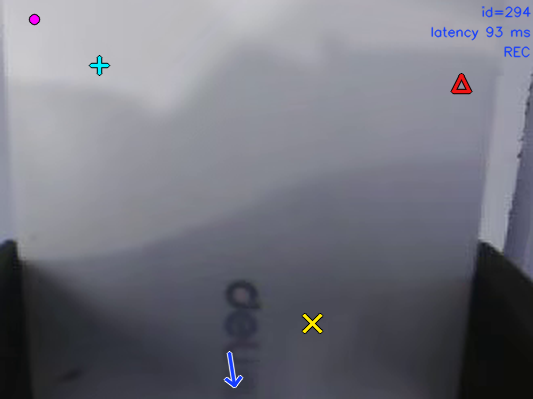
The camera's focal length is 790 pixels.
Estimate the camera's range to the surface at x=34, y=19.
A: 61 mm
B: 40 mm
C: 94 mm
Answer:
C
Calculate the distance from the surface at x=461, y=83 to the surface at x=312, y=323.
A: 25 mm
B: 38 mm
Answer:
B
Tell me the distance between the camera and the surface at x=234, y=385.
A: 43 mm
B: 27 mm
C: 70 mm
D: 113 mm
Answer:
D
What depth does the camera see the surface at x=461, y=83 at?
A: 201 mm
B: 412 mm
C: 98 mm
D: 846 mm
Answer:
C
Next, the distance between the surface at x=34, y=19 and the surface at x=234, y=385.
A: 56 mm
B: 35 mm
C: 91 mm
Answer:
A
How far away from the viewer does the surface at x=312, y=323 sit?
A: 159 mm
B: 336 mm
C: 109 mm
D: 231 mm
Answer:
C
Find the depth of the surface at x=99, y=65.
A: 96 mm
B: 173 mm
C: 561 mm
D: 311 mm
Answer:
A
